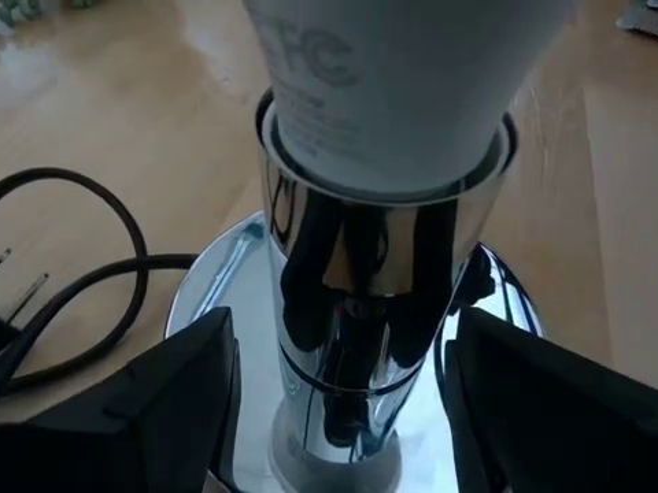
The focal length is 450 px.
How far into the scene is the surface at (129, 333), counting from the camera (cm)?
about 15.3 cm
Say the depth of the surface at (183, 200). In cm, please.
about 19.6 cm
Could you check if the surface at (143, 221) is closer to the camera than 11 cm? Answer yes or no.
no
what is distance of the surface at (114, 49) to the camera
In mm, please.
about 266 mm
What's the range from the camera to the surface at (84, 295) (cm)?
about 16.2 cm
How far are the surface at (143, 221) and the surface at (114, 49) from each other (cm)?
about 14.6 cm
